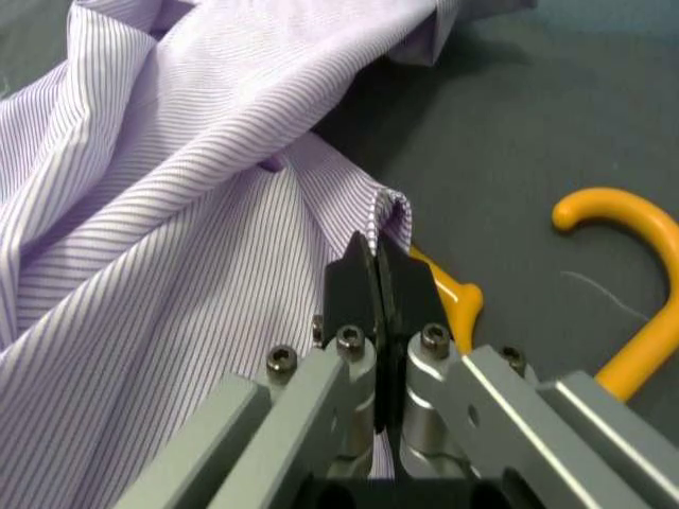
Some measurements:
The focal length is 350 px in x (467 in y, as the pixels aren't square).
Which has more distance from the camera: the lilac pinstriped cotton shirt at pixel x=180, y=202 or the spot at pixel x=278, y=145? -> It would be the spot at pixel x=278, y=145.
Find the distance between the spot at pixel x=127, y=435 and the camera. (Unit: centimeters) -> The spot at pixel x=127, y=435 sits about 12 centimeters away.
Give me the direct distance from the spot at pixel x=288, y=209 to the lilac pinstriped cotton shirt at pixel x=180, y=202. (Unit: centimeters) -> That's roughly 4 centimeters.
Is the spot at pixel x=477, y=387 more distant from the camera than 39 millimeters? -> Yes
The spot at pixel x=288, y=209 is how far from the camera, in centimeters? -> The spot at pixel x=288, y=209 sits about 15 centimeters away.
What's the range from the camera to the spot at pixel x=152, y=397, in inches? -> 5 inches or so.
